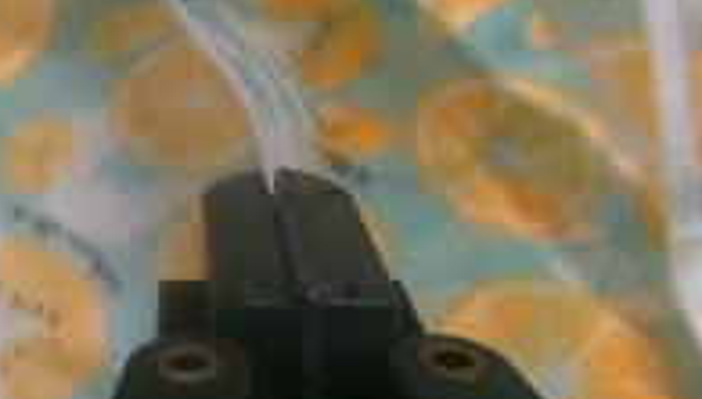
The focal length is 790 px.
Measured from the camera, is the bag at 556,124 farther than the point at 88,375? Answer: Yep.
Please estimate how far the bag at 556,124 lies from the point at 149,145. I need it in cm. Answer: ~10.5 cm.
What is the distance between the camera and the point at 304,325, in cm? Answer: ~8.2 cm.
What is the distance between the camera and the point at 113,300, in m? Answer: ~0.188 m.
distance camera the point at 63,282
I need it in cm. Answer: ~18.8 cm.
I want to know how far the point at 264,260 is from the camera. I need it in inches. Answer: ~3.6 in.
